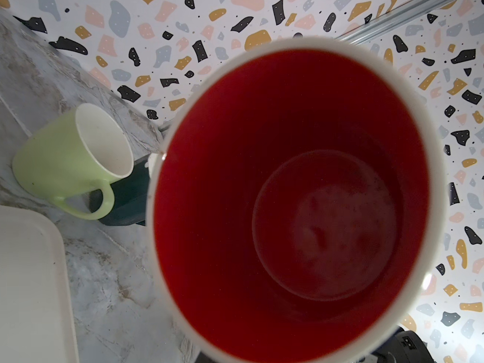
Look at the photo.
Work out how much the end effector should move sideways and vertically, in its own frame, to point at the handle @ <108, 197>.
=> Left 15.7 centimeters, then down 2.4 centimeters.
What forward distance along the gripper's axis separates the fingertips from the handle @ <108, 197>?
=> Roughly 18.9 centimeters.
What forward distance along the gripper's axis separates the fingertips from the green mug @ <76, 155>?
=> Roughly 18.5 centimeters.
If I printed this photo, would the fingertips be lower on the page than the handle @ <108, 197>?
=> Yes.
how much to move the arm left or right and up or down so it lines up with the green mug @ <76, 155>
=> Left 17.6 centimeters, then up 2.1 centimeters.
